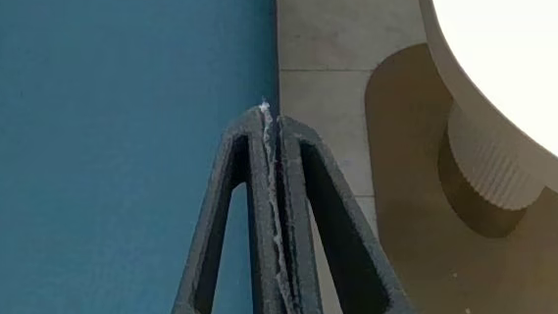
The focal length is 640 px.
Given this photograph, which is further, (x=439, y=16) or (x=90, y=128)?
(x=90, y=128)

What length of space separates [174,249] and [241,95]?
0.707 feet

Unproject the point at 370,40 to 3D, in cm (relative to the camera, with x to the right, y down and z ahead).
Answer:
(21.4, -28.1, 158.8)

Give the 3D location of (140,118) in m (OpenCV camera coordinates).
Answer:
(-0.160, -0.045, 0.724)

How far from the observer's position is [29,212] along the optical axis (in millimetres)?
642

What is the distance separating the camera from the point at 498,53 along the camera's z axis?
1.196 feet

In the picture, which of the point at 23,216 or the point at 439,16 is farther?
the point at 23,216

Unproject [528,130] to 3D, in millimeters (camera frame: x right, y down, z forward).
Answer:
(121, -13, 331)

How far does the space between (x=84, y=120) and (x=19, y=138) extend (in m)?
0.077

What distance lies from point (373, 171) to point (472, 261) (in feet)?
0.820

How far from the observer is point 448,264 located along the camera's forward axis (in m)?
1.174

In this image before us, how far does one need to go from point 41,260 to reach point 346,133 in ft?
2.919

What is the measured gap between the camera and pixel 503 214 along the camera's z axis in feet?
3.732

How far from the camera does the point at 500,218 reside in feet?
3.756

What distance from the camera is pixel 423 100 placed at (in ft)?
4.605

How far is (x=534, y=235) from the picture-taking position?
1.214 m

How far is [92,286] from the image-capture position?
596 millimetres

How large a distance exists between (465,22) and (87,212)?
1.392 ft

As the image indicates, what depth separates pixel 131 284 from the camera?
60.0cm

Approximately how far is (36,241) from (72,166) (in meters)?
0.096
